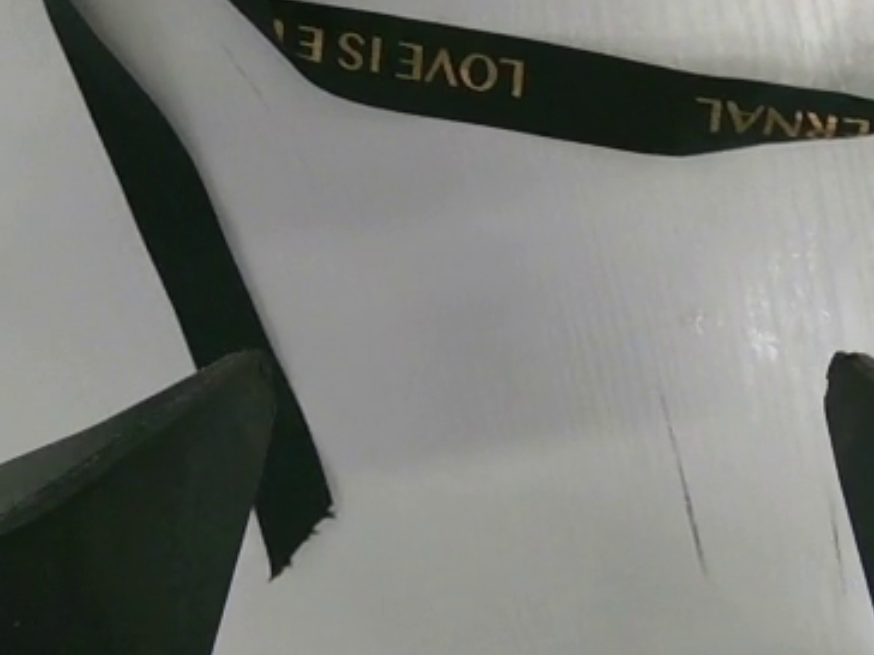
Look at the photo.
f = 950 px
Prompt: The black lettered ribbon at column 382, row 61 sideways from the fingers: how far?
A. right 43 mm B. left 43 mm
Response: B. left 43 mm

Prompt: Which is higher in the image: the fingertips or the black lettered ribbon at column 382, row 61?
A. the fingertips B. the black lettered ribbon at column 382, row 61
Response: B. the black lettered ribbon at column 382, row 61

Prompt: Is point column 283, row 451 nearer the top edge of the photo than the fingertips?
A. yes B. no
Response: B. no

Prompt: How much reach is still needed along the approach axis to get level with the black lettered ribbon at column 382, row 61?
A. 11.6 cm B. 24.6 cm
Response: A. 11.6 cm

